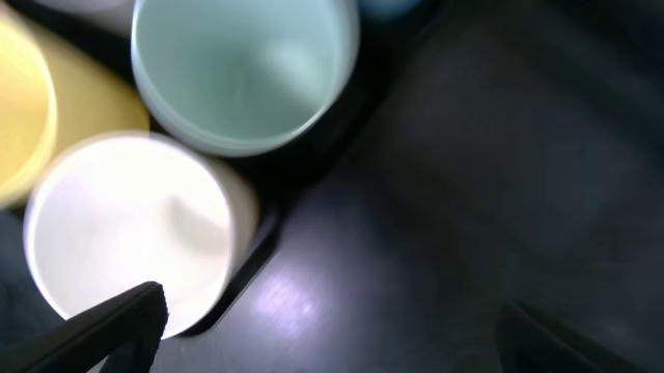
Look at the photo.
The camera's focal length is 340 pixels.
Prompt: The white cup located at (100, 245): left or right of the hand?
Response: Left, that's it.

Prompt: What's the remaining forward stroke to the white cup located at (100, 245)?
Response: 0.035 m ahead.

